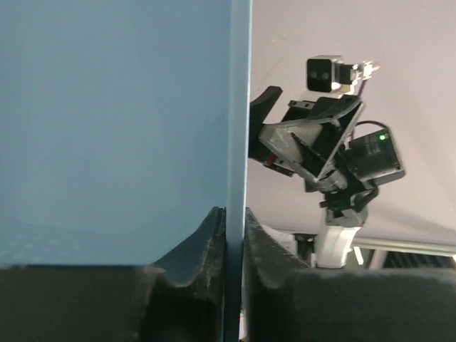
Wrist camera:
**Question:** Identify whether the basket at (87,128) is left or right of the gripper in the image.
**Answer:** left

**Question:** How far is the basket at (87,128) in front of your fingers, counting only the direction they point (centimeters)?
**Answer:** about 6.2 centimeters

